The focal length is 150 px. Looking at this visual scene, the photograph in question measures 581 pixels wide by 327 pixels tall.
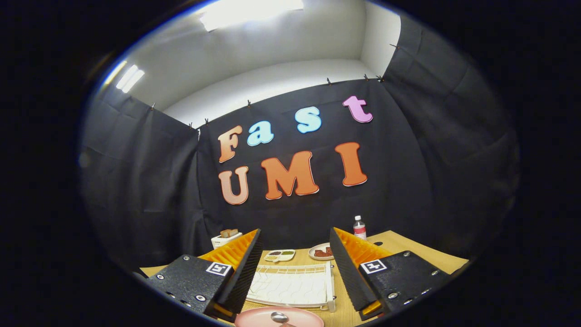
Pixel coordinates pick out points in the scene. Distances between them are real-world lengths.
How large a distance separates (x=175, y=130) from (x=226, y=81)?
4.143 ft

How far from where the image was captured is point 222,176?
1.047 metres

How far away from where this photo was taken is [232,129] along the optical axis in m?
1.165

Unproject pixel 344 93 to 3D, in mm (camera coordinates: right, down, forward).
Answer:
(408, -711, 1017)

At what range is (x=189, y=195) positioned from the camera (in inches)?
37.30

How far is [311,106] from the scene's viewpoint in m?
1.042

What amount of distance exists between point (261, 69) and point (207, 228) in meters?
2.276

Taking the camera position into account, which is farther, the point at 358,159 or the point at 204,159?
the point at 204,159

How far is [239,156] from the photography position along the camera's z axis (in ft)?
3.478

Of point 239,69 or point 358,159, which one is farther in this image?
point 239,69

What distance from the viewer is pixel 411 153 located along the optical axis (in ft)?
2.520

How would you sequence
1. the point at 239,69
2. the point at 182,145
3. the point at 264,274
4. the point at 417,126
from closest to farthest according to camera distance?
the point at 264,274, the point at 417,126, the point at 182,145, the point at 239,69

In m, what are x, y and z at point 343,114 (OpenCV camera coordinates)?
(0.349, -0.449, 0.960)

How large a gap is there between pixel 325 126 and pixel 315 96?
0.355 m

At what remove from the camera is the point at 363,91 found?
985 millimetres

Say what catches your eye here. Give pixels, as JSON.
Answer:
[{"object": "metal spoon", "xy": [279, 318]}, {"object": "water bottle", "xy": [359, 228]}, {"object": "white wire dish rack", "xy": [295, 284]}]

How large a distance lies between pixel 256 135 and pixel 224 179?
0.455m

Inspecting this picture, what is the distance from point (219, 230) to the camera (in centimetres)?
94.4
